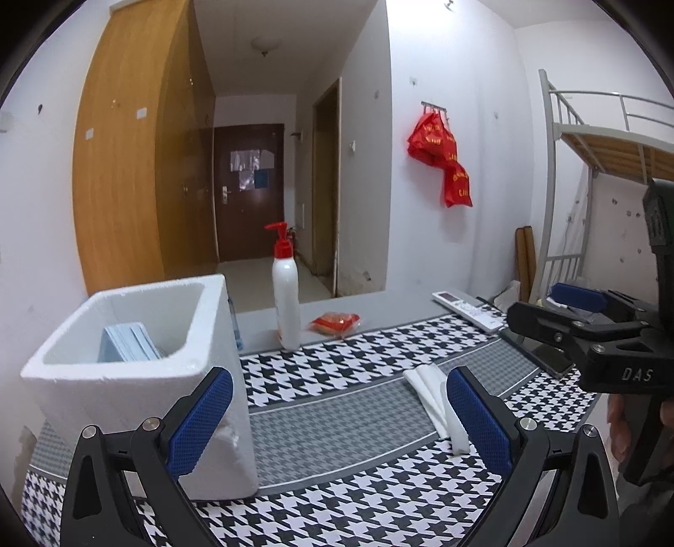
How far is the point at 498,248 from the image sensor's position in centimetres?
182.1

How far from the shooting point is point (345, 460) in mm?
224

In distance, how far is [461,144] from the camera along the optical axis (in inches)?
53.89

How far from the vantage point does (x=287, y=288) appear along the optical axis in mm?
369

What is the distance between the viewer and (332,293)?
8.172ft

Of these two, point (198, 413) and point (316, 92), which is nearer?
point (198, 413)

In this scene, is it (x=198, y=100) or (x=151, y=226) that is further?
(x=198, y=100)

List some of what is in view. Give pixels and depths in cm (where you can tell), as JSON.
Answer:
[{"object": "white foam box", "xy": [139, 370], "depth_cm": 10.9}, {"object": "dark phone", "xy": [539, 351], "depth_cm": 35.4}, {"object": "bunk bed", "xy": [598, 168]}]

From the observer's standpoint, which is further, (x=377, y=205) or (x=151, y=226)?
(x=377, y=205)

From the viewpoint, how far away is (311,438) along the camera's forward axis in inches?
9.90

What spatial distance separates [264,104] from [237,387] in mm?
4071

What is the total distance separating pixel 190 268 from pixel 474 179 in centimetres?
221.4

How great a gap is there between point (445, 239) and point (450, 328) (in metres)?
1.280

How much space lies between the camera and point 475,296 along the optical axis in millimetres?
1889

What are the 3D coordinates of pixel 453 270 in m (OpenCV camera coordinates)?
(0.806, -0.154, 1.701)

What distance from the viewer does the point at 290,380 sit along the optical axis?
0.343 meters

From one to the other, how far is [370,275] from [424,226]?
0.490m

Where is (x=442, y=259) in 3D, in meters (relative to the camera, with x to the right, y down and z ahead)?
(0.691, -0.220, 1.630)
